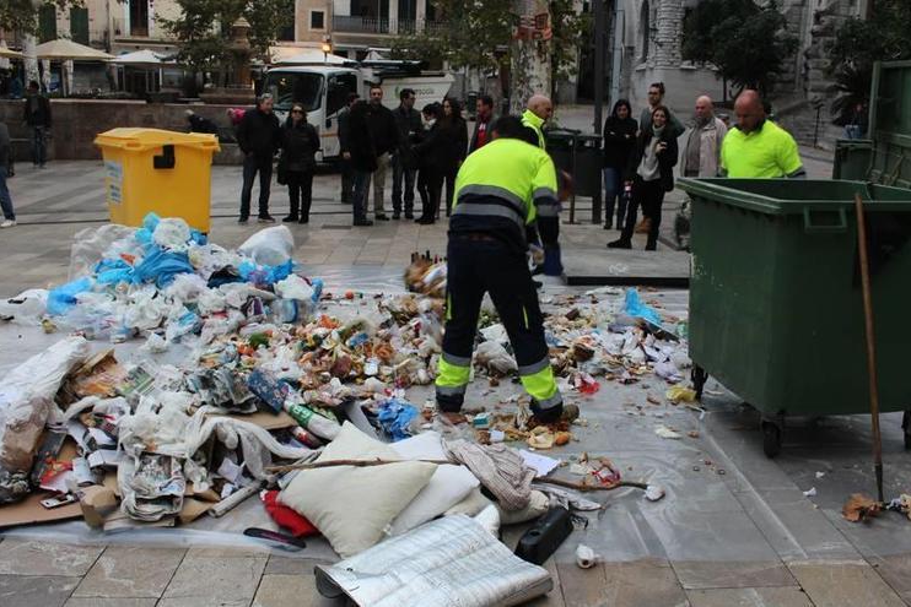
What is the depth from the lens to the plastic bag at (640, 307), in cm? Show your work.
Edges: (625, 290), (660, 326)
Actual size across the line of sight ≈ 37.1 cm
Apparent size = √((660 − 625)² + (326 − 290)²) = 50 px
Focal length ≈ 1000 px
Distance from the camera = focal length × actual size / apparent size = 1000 × 37.1 / 50 = 742.0 cm
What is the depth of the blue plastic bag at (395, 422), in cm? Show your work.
Edges: (392, 397), (392, 442)
Actual size across the line of sight ≈ 23.3 cm
Apparent size = 442 − 397 = 45 px
Distance from the camera = focal length × actual size / apparent size = 1000 × 23.3 / 45 = 517.8 cm
